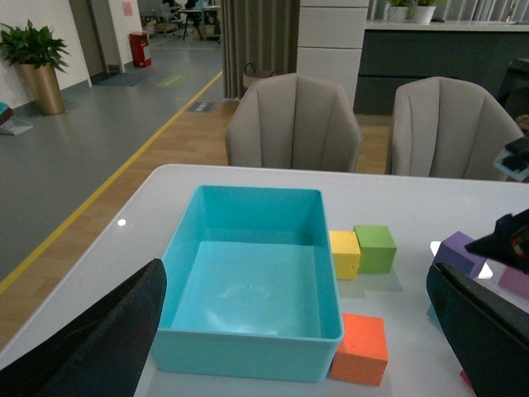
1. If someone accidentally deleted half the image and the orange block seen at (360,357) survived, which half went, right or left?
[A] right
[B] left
B
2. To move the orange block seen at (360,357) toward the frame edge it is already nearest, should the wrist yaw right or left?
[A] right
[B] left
B
